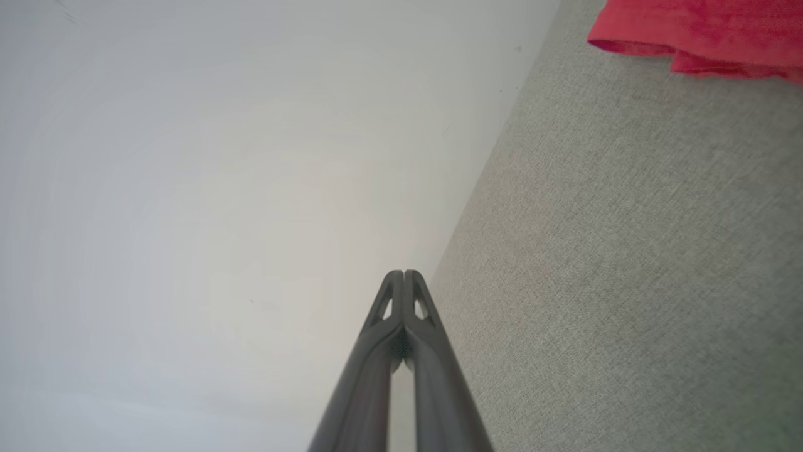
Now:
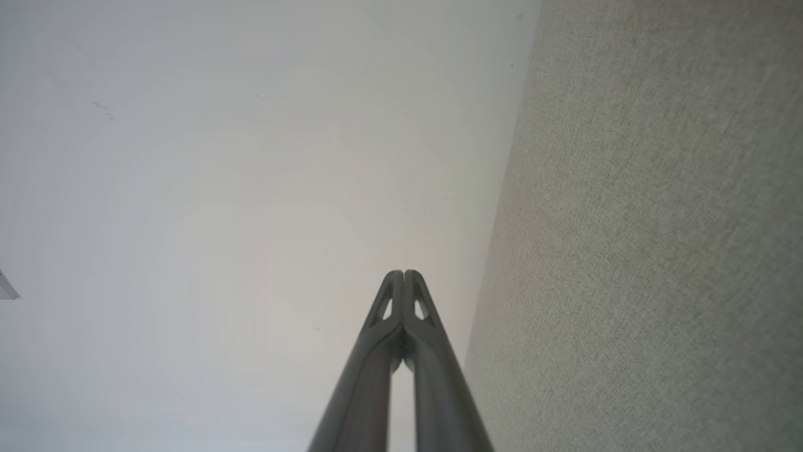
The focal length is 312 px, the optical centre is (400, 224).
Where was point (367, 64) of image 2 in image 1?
[366, 50]
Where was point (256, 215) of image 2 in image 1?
[213, 171]
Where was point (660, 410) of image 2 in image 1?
[572, 416]
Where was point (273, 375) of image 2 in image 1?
[193, 342]
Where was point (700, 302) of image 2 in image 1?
[623, 329]
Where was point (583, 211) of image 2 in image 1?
[541, 236]
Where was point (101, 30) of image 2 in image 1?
out of view
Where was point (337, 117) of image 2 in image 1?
[323, 93]
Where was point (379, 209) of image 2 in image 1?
[344, 194]
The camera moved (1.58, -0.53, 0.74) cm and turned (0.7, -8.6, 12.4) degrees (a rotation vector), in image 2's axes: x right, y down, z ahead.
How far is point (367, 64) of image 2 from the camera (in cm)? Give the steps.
In image 1: (366, 50)
Lens distortion: small
Corrected for the turn = (366, 50) rotated by (-0.7, 8.6, -12.4) degrees = (377, 63)
Shift in x = 377 − 367 = 10 px
Pixels from centre = 377 − 400 = -23 px
Depth = (focal length × move right − pixels from centre × move ahead) ÷ shift = (312 × 1.58 − (-23) × 0.74) ÷ 10 = (492.96 − (-17.02)) ÷ 10 = 509.98 ÷ 10 = 51.0 cm
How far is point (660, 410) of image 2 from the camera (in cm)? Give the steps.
In image 1: (572, 416)
Lens distortion: too large to triangulate
Depth ≈ 13.7 cm
